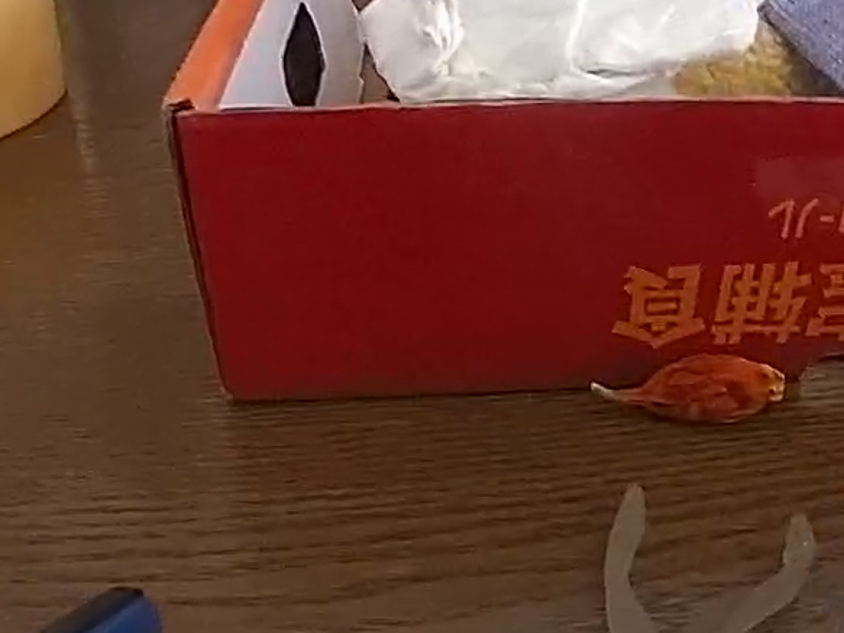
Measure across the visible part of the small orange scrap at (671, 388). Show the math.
True size ≈ 4.3 cm
Edge pixels: (591, 388), (786, 388)
Size in the image = 786 − 591 = 195 px
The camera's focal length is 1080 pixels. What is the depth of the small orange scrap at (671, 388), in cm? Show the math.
Depth = focal length × true size / size in the image = 1080 × 4.3 / 195 = 23.8 cm
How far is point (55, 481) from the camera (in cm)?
21.6
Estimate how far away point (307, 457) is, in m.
0.223
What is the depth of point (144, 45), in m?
0.440
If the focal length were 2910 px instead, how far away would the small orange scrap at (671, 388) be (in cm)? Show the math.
Depth = focal length × true size / size in the image = 2910 × 4.3 / 195 = 64.2 cm
